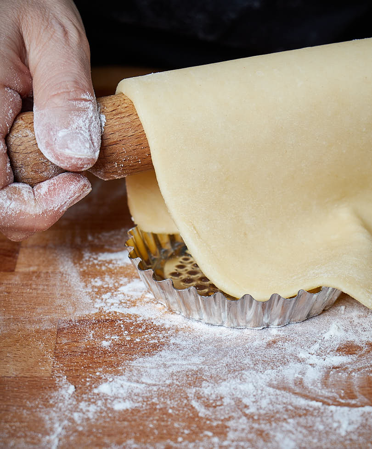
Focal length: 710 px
(1) Now find how far the rolling pin near (111, 151) is from the fluted tart tin near (204, 296).
Solution: 0.079 meters
